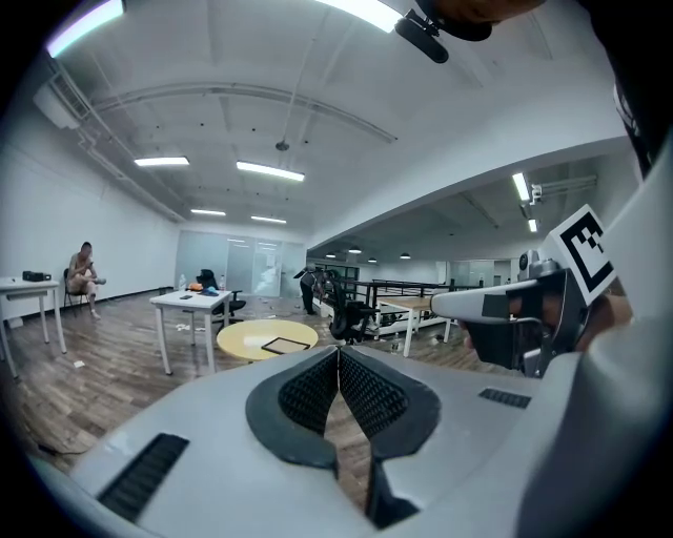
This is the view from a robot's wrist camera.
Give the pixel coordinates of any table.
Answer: <247, 337>
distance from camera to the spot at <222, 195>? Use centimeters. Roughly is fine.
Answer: Depth: 478 cm.
